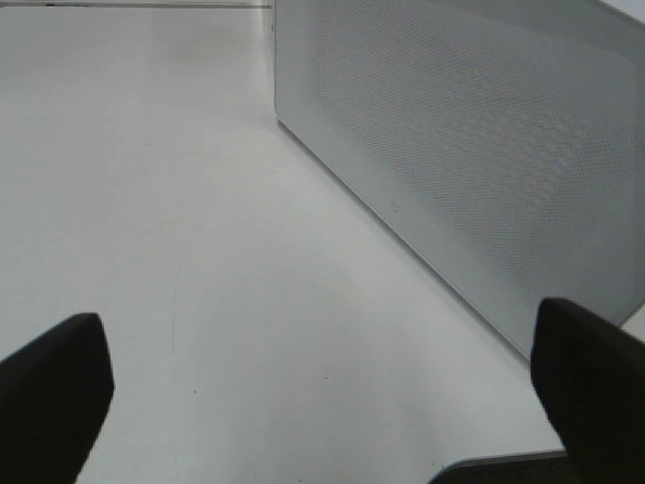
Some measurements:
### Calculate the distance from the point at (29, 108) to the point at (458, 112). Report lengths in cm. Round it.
43 centimeters

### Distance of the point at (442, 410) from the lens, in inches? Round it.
15 inches

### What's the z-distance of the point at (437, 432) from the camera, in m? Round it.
0.36 meters

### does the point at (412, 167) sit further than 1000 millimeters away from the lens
Nope

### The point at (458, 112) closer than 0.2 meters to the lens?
Nope

